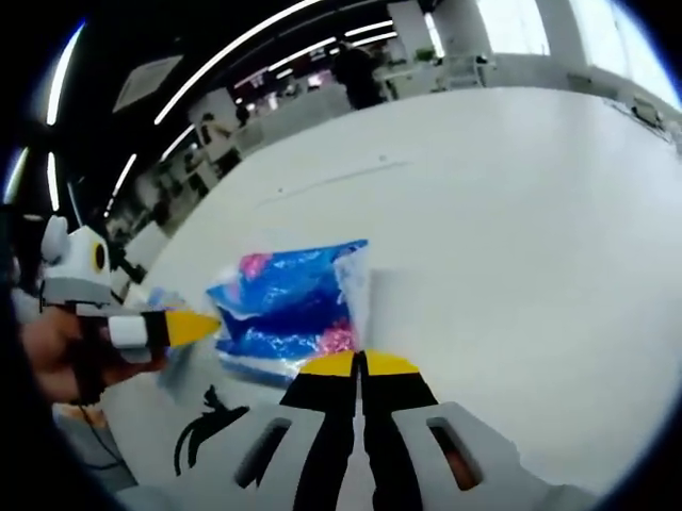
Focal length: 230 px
In this image, the depth of the packet at (289,309) is roughly 15 cm.
Seen from the camera, the spot at pixel (282,88) lies at a depth of 271 cm.
Ranking the spot at pixel (475,132) and the spot at pixel (222,100) by depth, the farther comes out as the spot at pixel (222,100).
